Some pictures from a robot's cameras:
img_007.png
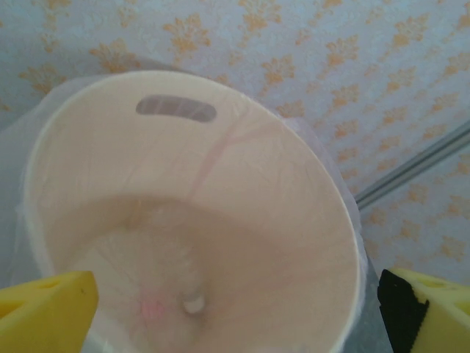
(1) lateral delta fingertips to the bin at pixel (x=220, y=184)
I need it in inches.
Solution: left: 0.8
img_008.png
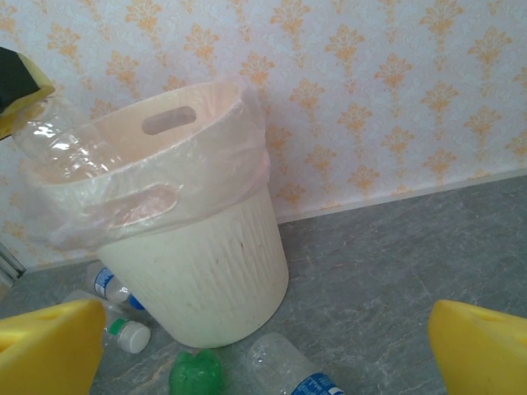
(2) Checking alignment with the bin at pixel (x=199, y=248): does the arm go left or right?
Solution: left
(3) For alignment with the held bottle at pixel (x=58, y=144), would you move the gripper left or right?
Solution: left
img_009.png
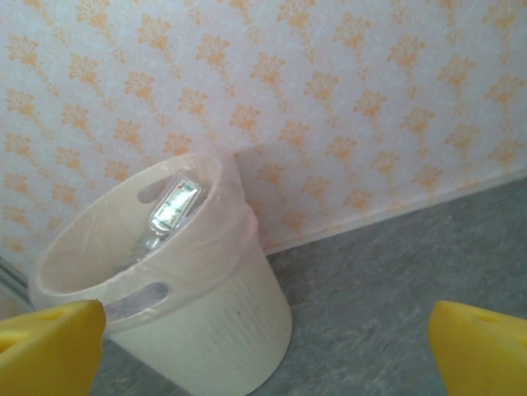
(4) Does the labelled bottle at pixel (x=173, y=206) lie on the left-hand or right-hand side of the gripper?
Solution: left
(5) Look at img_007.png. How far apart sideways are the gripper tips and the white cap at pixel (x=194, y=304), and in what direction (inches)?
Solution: left: 2.4
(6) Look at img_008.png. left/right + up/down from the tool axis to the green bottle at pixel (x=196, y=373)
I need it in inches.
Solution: left: 3.2, down: 10.8
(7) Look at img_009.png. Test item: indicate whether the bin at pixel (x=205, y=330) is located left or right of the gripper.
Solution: left
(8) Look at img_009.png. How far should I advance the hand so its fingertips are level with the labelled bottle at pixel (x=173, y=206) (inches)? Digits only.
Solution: 13.4
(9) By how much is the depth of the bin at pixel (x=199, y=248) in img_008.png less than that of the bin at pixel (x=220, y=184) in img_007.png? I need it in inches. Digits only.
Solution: 2.1
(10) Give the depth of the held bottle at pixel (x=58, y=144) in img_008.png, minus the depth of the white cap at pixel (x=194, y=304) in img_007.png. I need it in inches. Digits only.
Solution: -4.9
